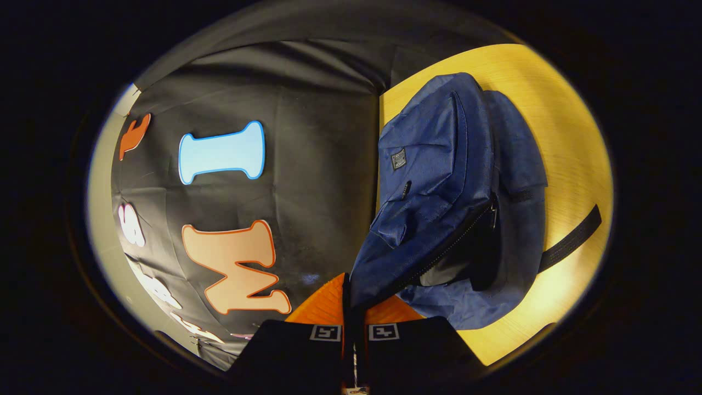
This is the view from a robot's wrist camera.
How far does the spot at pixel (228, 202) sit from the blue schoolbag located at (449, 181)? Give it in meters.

Around 0.503 meters.

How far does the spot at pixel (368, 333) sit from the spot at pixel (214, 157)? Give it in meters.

Around 0.549 meters.

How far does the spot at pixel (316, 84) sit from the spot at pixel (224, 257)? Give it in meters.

Around 0.650 meters.

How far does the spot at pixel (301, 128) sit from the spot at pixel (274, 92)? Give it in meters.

Around 0.172 meters.

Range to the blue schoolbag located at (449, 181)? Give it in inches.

I'd say 7.1 inches.

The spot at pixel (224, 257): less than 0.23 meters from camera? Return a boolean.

False

